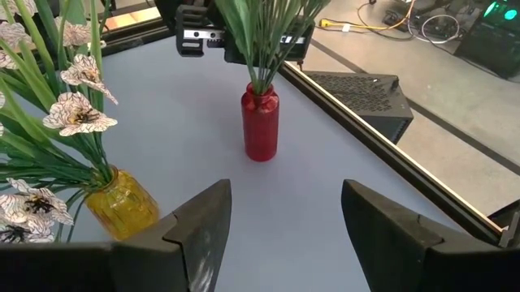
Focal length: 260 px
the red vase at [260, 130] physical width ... 4.9 cm
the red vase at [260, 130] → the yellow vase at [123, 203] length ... 19.1 cm
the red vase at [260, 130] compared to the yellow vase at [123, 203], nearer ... the yellow vase
